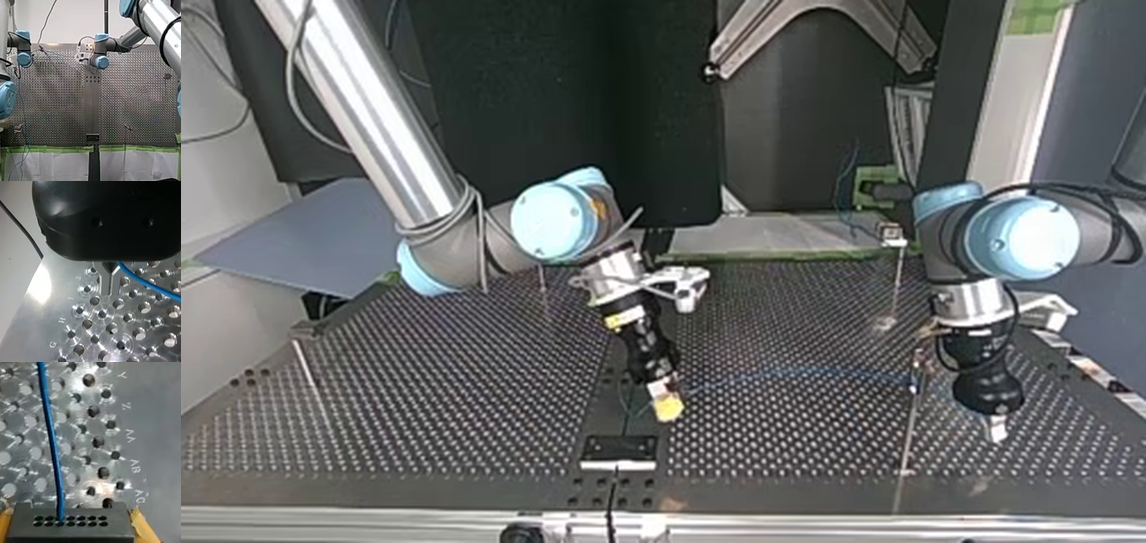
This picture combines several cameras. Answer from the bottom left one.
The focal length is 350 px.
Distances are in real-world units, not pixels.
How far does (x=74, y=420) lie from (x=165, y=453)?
6.6 cm

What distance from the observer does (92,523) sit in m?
0.115

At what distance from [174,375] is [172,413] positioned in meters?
0.026

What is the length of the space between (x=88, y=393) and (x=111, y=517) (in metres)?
0.124

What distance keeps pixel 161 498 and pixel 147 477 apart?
0.057 ft

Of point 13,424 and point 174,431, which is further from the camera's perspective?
point 174,431

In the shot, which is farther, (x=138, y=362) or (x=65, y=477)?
(x=138, y=362)

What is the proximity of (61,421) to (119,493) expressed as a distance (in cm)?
6.0

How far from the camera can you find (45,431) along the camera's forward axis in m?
0.216

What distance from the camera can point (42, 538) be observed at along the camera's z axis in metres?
0.105

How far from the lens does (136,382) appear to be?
0.774 feet

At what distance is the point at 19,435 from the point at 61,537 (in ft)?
0.386

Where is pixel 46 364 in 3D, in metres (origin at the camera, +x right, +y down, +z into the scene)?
(-0.027, -0.055, 0.219)

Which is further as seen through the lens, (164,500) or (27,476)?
(164,500)

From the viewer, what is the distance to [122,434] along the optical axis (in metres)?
0.230

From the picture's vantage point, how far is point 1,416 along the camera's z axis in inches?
8.22

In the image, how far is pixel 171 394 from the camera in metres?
0.242

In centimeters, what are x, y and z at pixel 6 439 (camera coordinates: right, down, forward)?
(-5.1, -0.8, 20.8)

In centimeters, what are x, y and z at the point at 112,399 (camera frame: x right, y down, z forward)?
(1.4, -3.4, 23.0)

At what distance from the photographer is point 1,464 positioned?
0.206m

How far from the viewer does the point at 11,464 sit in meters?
0.208
